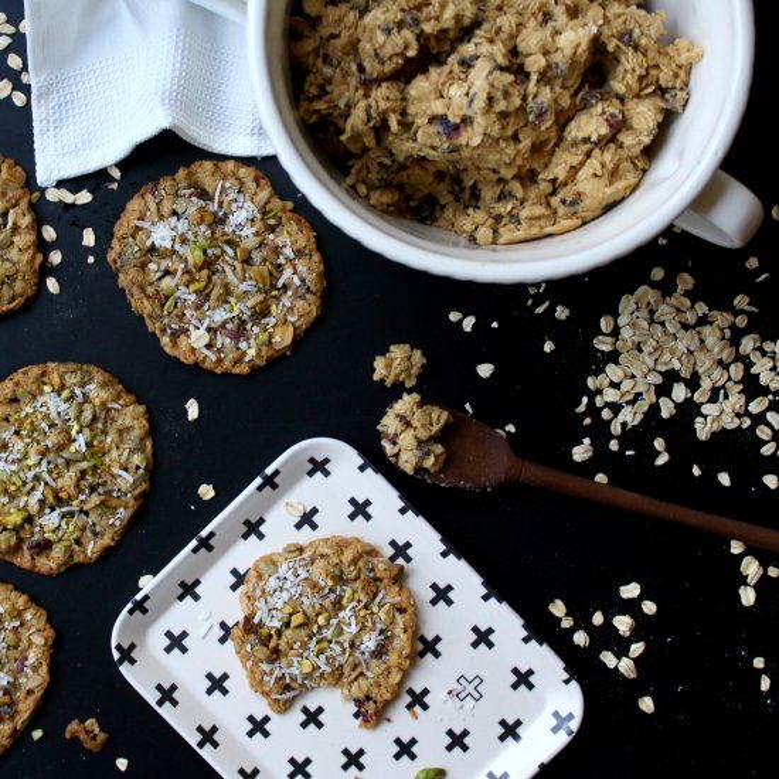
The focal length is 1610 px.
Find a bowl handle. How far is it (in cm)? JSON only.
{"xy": [723, 213], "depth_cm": 56.0}
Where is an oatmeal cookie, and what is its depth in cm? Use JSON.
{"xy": [218, 265], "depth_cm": 72.9}
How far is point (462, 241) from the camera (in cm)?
59.0
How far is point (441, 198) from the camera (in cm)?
59.6
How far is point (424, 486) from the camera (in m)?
0.735
